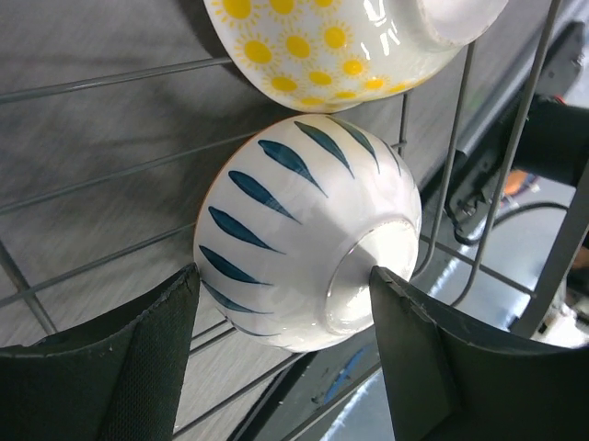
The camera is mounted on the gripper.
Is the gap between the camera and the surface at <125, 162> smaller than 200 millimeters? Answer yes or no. yes
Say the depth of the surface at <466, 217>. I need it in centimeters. 32.9
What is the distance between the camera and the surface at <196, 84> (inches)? 5.6
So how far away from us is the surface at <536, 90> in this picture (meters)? 0.300
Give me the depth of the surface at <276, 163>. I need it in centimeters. 13.2
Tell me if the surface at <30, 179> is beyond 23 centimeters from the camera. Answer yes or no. no
